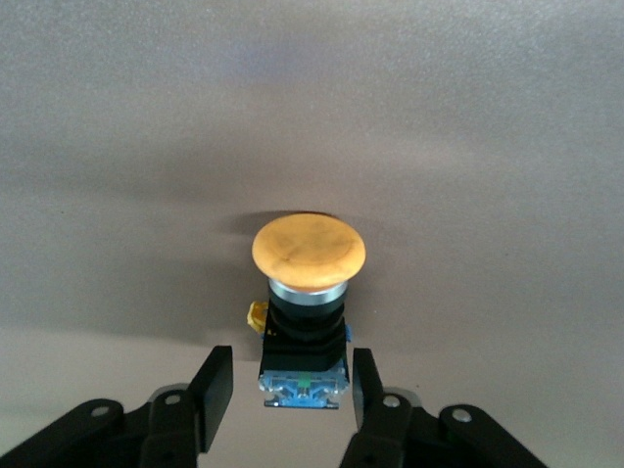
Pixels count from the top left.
- farther from camera: the surface at (313,114) than the surface at (181,225)? (yes/no)
= No
- Is the surface at (461,443) more remote from the camera than the button at (308,310)? (yes/no)
= No
- The surface at (12,269) — depth in m? Just the number.
= 0.156
- Tell me the distance between the button at (308,310) and the surface at (349,223). Report lengths in m. Just the number.
= 0.037
- How long would a straight line from the surface at (12,269) to the surface at (181,225) be in m? Just the number.
= 0.076
- Tell me the distance from the viewpoint to the surface at (349,223). Report lengths in m. Just the number.
= 0.145
- Need depth of the surface at (61,66) from the camera. Report lengths in m. Just the number.
= 0.118
- Range to the surface at (385,451) in m? Just the number.
= 0.085
